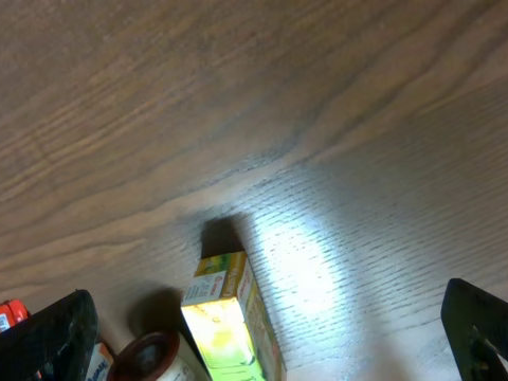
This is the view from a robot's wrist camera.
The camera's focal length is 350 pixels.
In the gripper's forward direction, the gap from the tips to the package @ <223, 306> measures nine centimetres.
